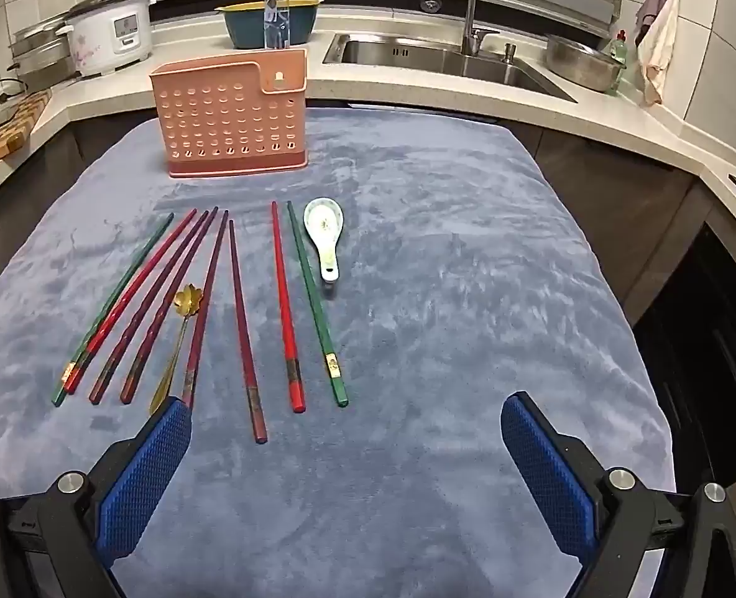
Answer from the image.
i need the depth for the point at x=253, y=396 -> 24.4 cm
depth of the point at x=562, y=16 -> 90.8 cm
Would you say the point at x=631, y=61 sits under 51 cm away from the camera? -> no
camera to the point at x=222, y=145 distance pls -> 41.4 cm
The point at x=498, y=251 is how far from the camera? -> 35.9 cm
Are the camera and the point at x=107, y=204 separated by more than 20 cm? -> yes
